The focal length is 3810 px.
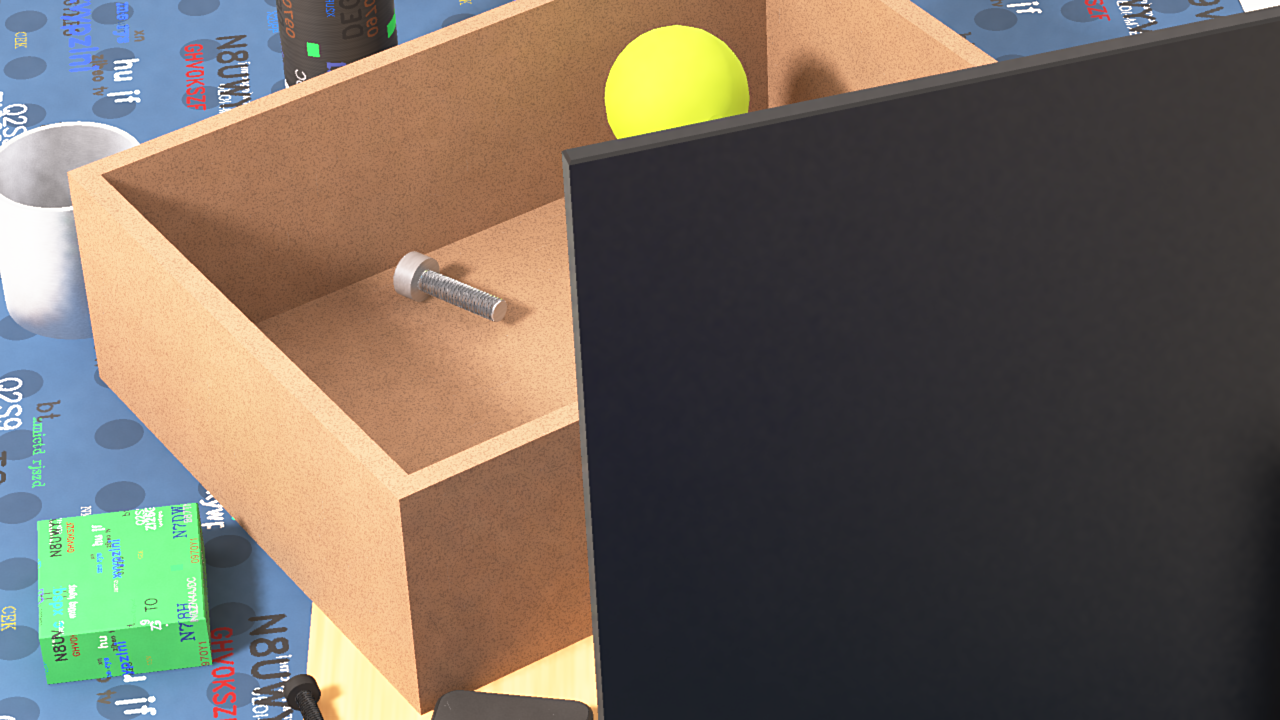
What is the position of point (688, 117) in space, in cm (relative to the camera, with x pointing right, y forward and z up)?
(2.3, 183.1, 11.7)

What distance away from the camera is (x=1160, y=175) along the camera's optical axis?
1197mm

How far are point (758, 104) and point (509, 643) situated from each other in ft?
1.453

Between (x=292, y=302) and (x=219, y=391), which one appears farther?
(x=292, y=302)

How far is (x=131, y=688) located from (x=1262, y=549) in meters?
0.567

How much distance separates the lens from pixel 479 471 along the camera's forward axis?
5.201 feet

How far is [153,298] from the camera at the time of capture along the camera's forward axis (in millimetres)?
1732

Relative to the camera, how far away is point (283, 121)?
1.813m

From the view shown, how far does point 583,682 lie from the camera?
1651 mm

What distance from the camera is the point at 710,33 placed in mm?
1944

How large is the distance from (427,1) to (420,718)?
58.8cm

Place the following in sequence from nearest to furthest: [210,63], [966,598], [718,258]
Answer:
[718,258] < [966,598] < [210,63]

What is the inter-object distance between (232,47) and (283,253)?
25.7 centimetres

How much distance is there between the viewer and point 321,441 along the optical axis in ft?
5.307

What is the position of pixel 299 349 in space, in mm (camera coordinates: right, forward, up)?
(-165, 1848, 5)

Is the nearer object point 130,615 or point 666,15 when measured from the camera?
point 130,615

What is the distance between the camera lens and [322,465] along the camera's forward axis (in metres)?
1.627
